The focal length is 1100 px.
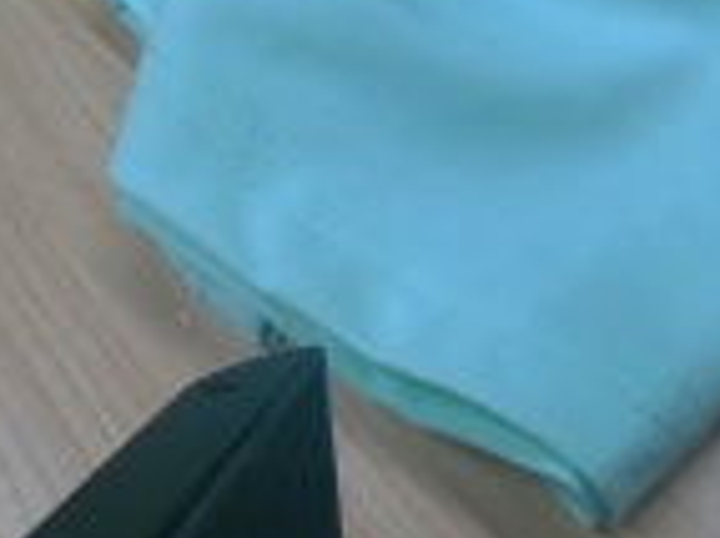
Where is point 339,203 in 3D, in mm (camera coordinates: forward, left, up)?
(158, 2, 9)

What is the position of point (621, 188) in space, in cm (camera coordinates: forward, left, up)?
(15.6, -3.8, 1.2)

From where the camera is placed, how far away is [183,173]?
15.9 centimetres

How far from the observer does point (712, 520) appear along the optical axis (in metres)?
0.134

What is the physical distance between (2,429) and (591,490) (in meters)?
0.083

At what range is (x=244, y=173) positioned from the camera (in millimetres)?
159

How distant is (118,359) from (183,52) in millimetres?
44

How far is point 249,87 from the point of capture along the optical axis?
0.162 m

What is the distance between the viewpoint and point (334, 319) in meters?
0.149

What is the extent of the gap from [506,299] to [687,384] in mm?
27

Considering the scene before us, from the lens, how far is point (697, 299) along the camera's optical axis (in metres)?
0.148

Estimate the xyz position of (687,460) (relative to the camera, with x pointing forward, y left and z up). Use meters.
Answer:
(0.138, -0.043, -0.025)

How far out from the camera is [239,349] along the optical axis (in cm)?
16.3

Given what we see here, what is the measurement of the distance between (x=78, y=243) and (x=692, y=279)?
3.61 inches

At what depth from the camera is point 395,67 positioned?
0.163m

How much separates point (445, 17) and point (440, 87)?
0.43 inches

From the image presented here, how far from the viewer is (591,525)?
0.132 meters

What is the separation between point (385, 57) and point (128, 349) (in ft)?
0.181

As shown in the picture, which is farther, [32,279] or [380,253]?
[32,279]
